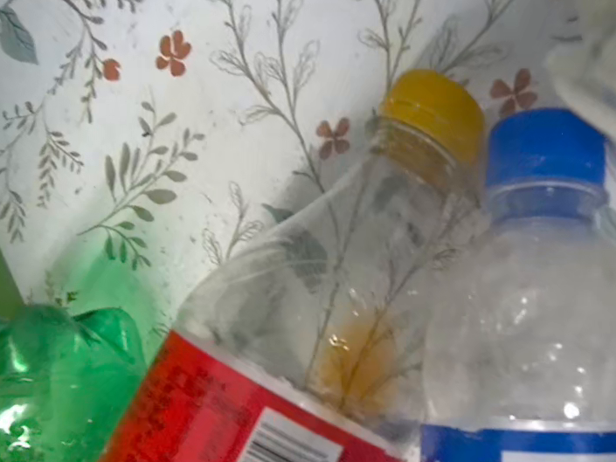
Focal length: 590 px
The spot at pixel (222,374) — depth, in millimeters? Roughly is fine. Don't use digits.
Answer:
One hundred thirty-three millimetres.
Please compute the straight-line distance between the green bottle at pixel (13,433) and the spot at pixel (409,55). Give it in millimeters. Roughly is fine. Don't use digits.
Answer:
One hundred sixty-two millimetres.
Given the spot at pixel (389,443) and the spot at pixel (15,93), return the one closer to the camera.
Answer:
The spot at pixel (389,443).
